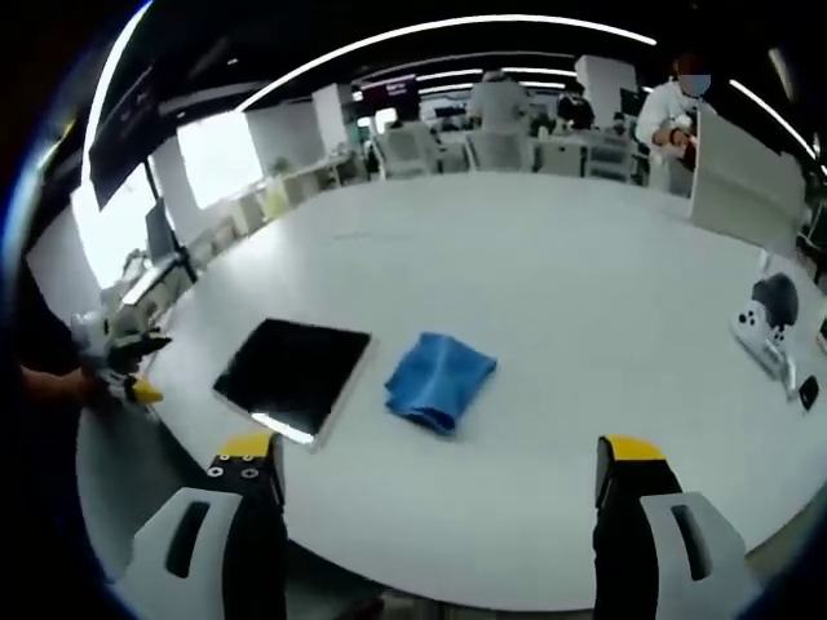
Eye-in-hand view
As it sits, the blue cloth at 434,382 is 3 centimeters tall.
